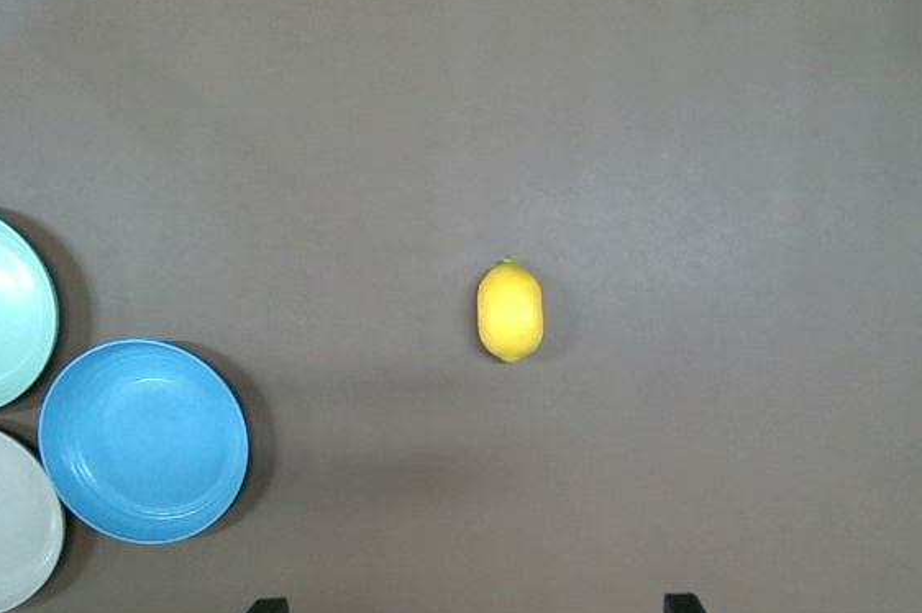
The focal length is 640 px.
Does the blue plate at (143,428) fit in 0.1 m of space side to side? no
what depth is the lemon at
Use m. 0.545 m
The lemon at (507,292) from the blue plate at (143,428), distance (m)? 0.377 m
